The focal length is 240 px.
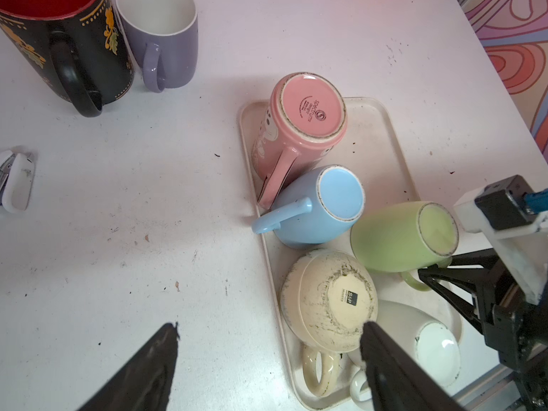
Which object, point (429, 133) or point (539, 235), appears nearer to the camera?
point (539, 235)

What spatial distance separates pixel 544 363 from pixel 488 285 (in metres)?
0.31

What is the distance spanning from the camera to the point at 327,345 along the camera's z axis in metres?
0.23

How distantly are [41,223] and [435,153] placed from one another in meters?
0.59

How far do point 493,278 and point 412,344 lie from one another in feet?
0.30

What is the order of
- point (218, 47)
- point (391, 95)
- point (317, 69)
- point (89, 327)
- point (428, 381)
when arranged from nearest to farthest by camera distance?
point (428, 381)
point (89, 327)
point (218, 47)
point (317, 69)
point (391, 95)

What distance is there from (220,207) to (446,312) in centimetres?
35.9

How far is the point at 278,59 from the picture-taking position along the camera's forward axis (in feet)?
1.33

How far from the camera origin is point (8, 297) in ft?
0.76

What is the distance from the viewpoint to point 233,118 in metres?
0.35

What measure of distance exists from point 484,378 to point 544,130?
564mm

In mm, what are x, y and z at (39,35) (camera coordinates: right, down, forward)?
(-211, -143, 208)

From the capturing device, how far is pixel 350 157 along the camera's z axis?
0.39 metres

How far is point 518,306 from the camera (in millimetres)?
201

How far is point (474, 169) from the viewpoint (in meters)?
0.46

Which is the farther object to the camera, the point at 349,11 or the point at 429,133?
the point at 349,11

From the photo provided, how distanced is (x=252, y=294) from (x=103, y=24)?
31.5 centimetres

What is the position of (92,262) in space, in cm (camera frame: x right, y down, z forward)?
(-19.9, 5.8, 25.9)

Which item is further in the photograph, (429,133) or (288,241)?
(429,133)

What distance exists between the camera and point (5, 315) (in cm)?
22.9

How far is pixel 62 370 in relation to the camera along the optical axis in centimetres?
23.0

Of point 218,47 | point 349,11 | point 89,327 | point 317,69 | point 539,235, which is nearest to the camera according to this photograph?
point 539,235

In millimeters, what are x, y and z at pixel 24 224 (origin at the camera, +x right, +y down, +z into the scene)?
(-267, 19, 251)
